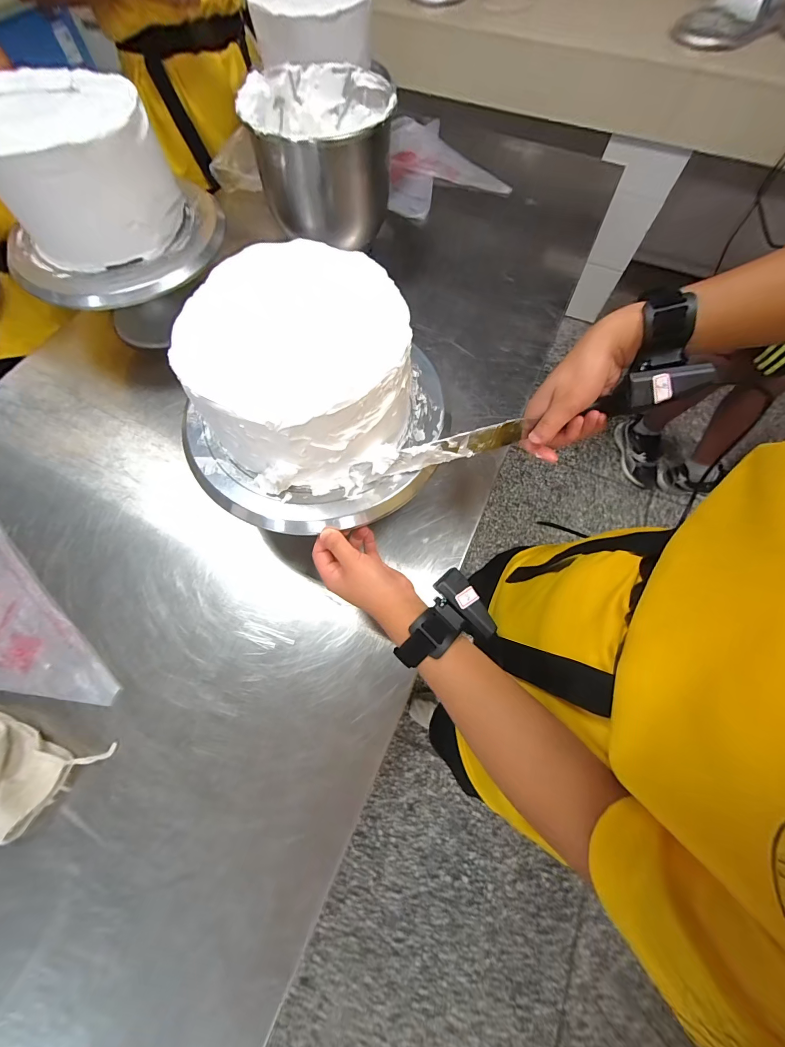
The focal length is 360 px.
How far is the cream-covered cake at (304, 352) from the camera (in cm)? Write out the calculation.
Edge pixels: (276, 243), (276, 493)
Real span ≈ 24.4 cm
Apparent span = 493 - 243 = 250 px
Distance = focal length * real span / apparent span = 360 * 24.4 / 250 = 35.1 cm
